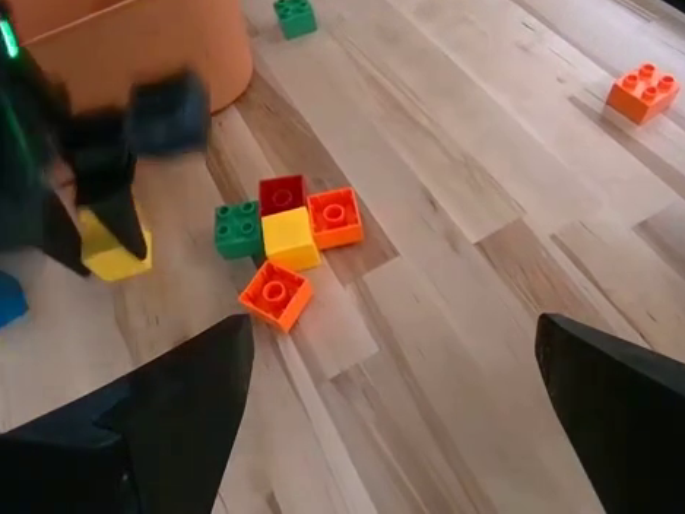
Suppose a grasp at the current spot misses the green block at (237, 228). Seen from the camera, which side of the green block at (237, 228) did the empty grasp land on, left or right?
right

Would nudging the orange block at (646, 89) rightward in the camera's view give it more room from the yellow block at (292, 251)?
yes

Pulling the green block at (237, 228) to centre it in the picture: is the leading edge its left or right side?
right

